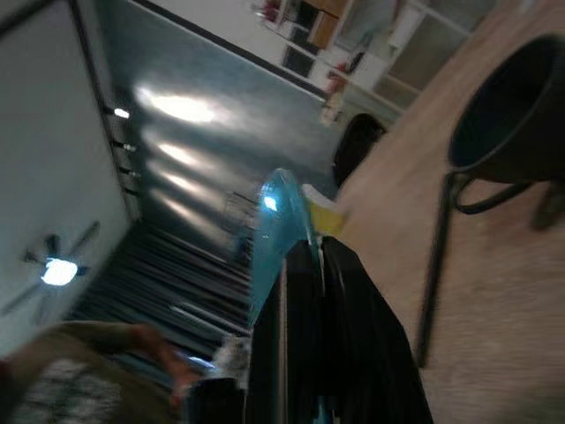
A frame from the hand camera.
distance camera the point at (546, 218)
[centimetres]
21.5 centimetres, roughly.
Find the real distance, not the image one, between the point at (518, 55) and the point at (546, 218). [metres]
Around 0.108 metres, point to point.
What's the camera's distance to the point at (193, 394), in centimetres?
29.8 centimetres, roughly.
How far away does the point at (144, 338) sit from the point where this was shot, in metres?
0.957 metres, roughly.
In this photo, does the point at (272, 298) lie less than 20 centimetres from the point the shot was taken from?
yes
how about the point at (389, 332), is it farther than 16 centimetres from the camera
no
